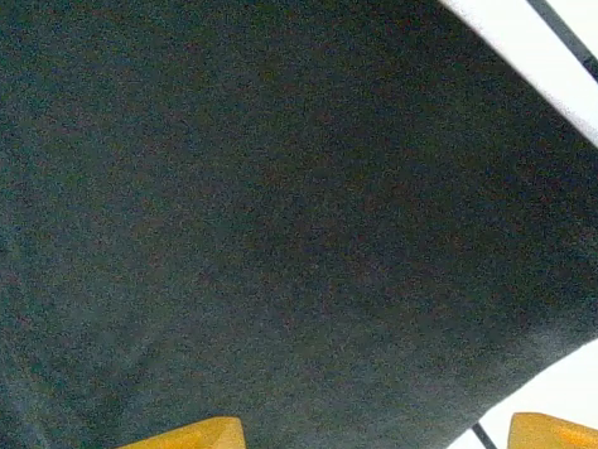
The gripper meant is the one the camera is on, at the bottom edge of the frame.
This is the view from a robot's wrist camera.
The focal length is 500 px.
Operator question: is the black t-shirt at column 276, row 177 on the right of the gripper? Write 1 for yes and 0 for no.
0
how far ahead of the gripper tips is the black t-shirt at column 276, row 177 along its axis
Measured along the approach axis, the fingertips are short of the black t-shirt at column 276, row 177 by 11 centimetres.
